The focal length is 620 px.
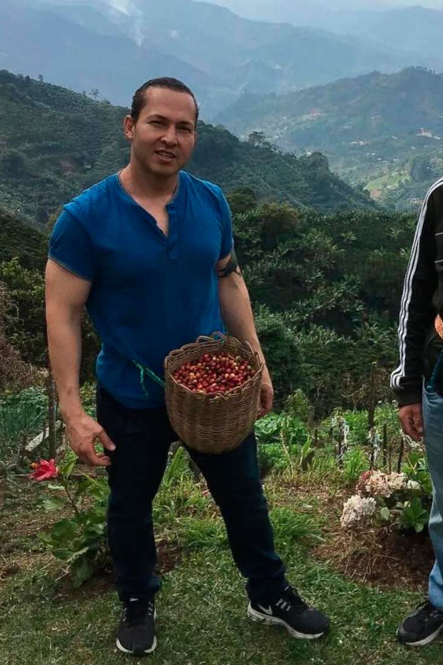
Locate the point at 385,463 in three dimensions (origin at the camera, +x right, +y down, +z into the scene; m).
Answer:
(0.90, 0.72, 3.40)

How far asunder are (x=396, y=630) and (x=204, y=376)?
1142mm

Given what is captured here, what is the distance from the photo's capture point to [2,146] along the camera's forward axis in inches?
2202

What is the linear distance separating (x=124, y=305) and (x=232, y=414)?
1.43ft

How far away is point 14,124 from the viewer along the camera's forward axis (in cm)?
6019

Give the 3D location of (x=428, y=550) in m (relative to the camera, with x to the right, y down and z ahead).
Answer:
(0.81, 0.85, 2.43)

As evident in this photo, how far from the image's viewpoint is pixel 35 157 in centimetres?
5726

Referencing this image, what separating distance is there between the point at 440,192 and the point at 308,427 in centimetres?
501

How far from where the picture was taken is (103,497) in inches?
104

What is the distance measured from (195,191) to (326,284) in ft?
99.0

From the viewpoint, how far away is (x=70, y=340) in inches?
69.9

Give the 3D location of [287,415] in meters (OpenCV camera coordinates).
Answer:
(0.82, 1.03, 7.67)

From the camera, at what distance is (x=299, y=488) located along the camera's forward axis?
10.4ft

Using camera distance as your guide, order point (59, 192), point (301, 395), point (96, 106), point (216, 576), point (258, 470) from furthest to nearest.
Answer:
point (96, 106), point (59, 192), point (301, 395), point (216, 576), point (258, 470)

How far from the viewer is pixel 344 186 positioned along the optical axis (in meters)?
69.8

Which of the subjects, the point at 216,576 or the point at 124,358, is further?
the point at 216,576

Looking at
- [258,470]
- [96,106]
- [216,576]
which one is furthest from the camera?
[96,106]

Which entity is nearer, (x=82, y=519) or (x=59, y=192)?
(x=82, y=519)

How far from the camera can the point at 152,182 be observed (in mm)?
1775

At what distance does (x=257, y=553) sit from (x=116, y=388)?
2.41ft

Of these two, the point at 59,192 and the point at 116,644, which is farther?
the point at 59,192

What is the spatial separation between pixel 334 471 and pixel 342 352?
2101 centimetres

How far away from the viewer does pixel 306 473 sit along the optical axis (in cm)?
330
